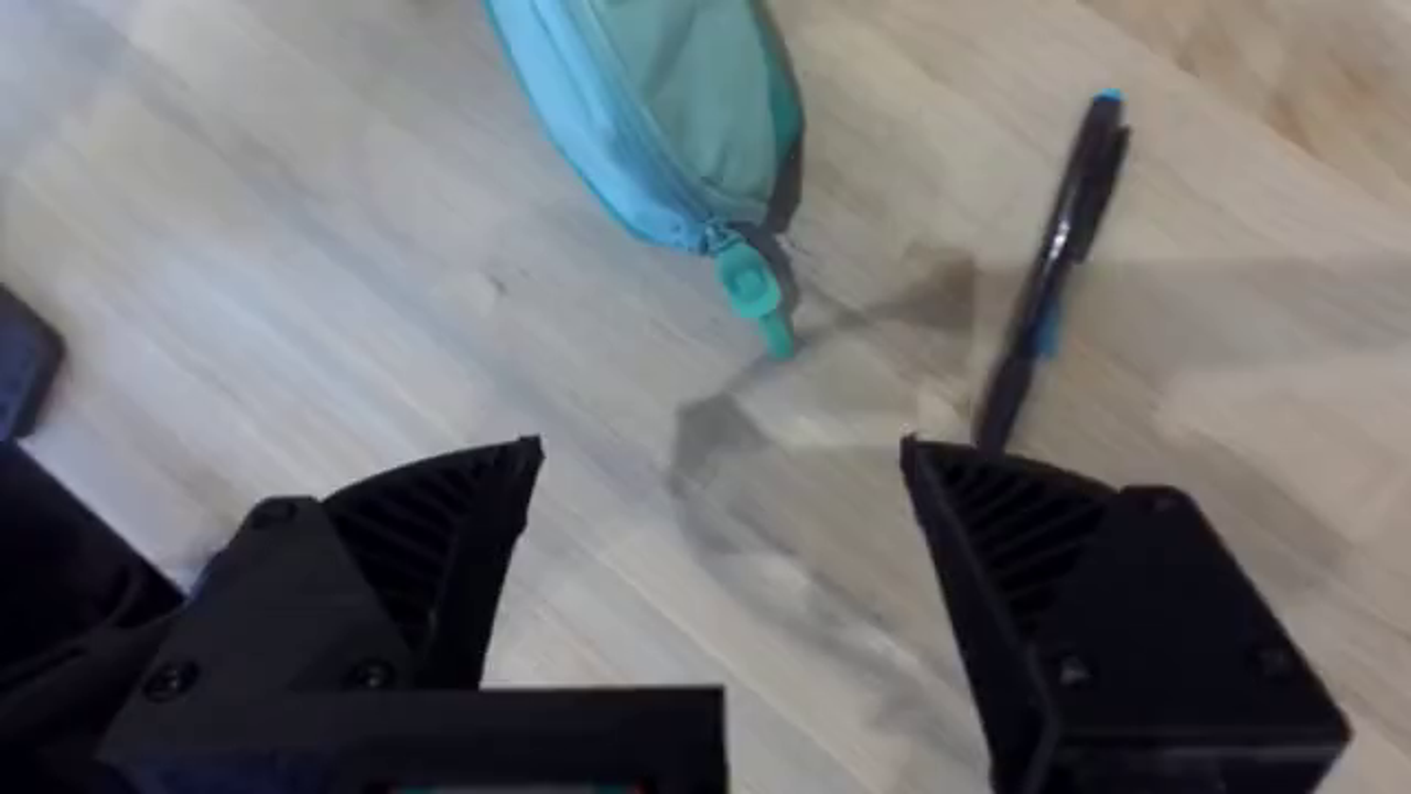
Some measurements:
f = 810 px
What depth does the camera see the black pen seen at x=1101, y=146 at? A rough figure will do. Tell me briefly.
Depth: 11 inches.
